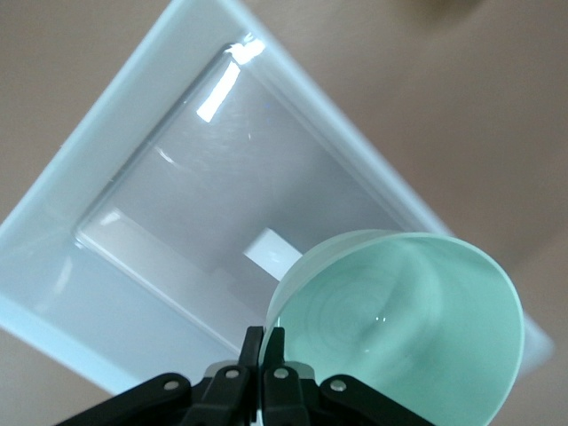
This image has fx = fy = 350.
Q: Quick one: depth of the spot at 505,201? No need to be exact.
A: About 12 inches.
Q: Please compare the spot at 237,259 and the bin @ 106,152 and say which is nearer to the camera.
A: The bin @ 106,152.
Q: checking depth order, the bowl @ 408,327 or the spot at 0,295 nearer the camera?
A: The bowl @ 408,327.
